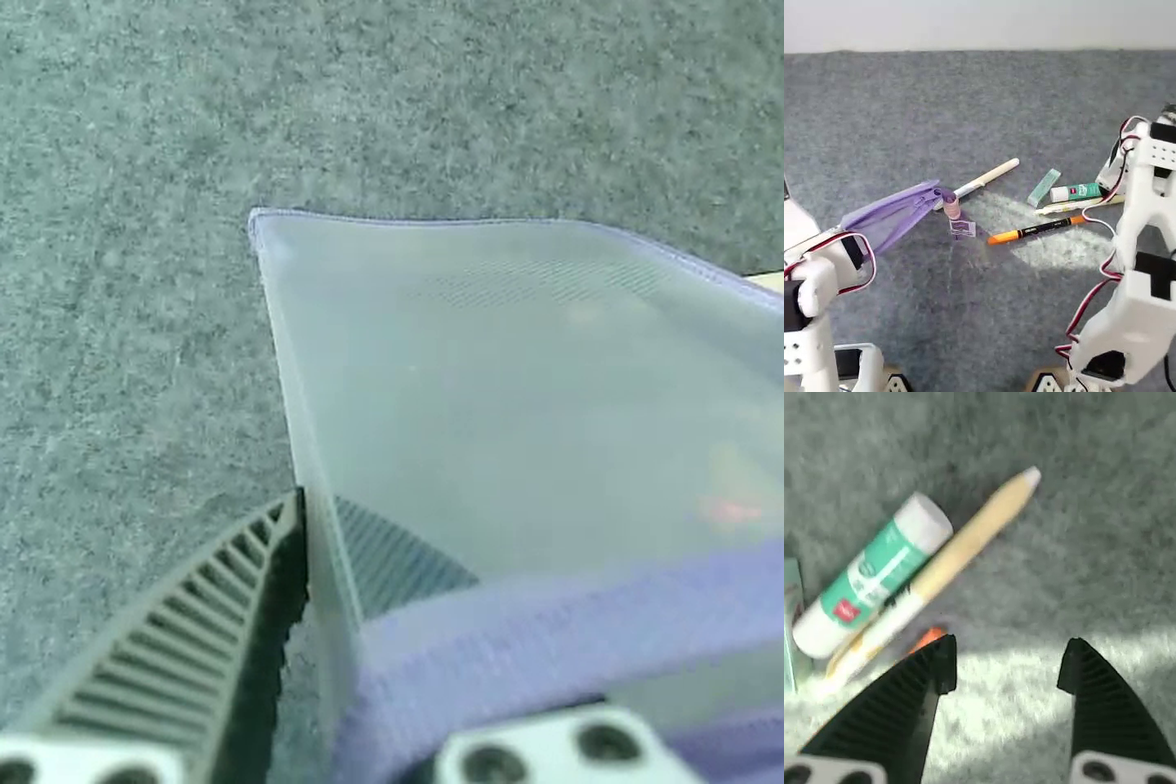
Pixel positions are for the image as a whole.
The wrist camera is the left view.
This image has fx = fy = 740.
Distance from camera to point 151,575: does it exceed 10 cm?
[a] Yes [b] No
a

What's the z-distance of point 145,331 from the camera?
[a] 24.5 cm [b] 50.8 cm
a

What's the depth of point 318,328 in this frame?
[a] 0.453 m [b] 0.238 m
b

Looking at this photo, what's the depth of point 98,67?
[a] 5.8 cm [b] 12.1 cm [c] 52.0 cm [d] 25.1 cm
d

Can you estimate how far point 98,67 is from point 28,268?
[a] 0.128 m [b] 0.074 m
b

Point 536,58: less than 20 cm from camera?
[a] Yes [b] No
b

